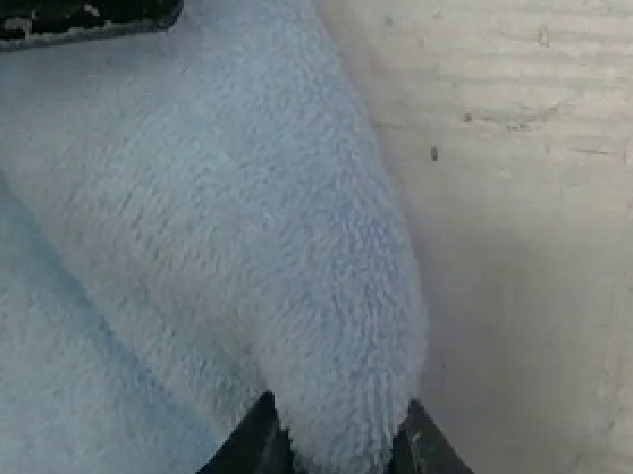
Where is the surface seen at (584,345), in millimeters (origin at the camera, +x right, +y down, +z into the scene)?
(46, 19, 150)

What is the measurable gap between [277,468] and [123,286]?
2.03 inches

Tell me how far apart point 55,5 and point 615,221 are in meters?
0.09

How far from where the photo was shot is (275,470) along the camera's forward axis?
11.0cm

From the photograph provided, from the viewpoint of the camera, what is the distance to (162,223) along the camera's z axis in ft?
0.46

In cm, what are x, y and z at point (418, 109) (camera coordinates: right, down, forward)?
(1.8, -2.2, 15.6)

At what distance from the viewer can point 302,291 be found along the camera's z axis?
0.425 ft

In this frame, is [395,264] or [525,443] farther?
[525,443]

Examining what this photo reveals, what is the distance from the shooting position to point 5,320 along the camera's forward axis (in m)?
0.17

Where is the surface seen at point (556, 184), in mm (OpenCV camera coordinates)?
(41, -9, 151)

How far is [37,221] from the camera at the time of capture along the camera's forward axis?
6.29 inches

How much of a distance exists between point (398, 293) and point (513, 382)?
3.6 centimetres

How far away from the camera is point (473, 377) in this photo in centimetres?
15.5

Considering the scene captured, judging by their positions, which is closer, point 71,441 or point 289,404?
point 289,404

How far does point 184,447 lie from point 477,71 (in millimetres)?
83

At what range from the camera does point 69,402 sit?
6.48 inches

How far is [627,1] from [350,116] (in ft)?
0.16

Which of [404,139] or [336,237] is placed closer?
[336,237]

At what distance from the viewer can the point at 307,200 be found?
134mm

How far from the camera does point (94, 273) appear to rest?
153 millimetres
